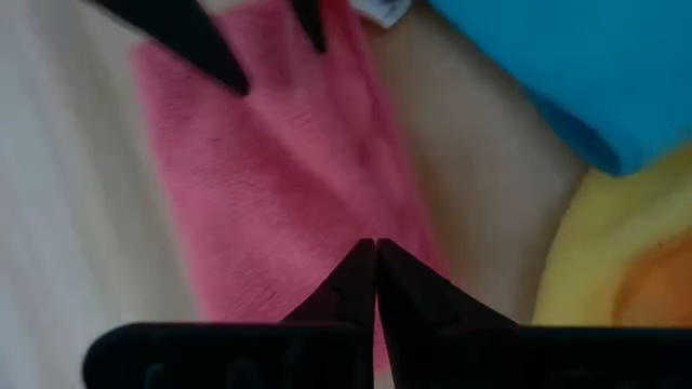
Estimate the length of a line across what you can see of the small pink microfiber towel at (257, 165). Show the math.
Actual size ≈ 10.9 cm
Endpoints: (166, 193), (395, 124)
Size in the image = √((395 - 166)² + (193 - 124)²) = 239 px
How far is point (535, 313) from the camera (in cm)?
13.2
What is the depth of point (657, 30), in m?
0.115
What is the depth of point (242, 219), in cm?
14.7
